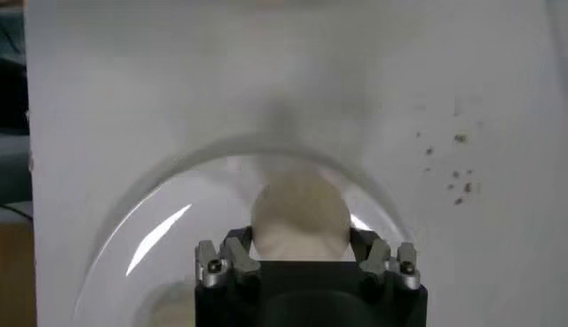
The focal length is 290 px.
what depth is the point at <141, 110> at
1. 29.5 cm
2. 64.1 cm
1

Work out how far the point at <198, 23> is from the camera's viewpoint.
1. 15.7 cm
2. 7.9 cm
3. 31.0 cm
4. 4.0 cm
3

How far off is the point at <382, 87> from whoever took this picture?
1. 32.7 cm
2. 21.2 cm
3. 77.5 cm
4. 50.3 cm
1

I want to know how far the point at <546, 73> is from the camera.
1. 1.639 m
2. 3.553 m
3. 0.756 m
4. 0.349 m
4

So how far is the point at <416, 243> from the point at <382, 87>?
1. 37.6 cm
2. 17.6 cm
2

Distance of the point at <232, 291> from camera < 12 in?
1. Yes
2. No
1

